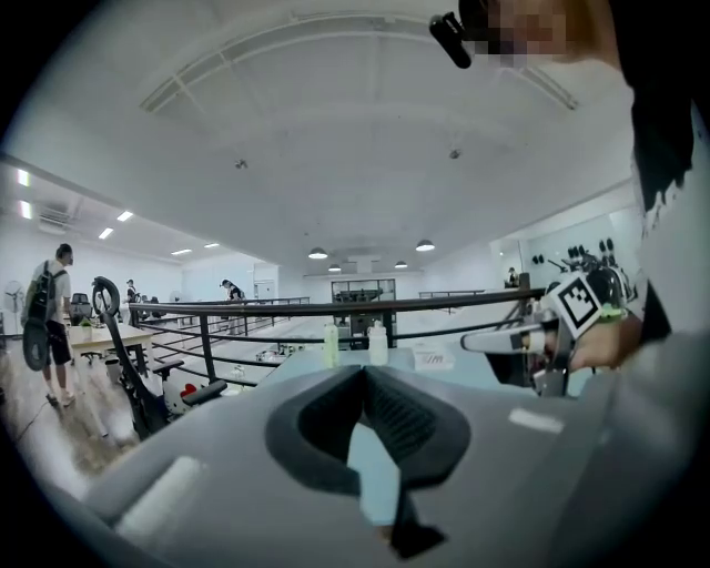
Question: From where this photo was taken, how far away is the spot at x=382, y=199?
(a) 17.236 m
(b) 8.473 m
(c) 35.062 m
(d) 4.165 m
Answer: (d) 4.165 m

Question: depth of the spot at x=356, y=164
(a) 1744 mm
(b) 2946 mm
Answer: (b) 2946 mm

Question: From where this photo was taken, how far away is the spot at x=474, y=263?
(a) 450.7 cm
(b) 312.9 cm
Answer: (a) 450.7 cm

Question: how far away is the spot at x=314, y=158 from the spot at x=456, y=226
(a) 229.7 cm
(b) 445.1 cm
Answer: (b) 445.1 cm

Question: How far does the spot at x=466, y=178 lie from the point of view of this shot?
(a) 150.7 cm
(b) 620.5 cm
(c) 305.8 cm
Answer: (c) 305.8 cm

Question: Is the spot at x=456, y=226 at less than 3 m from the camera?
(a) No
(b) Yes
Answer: (a) No

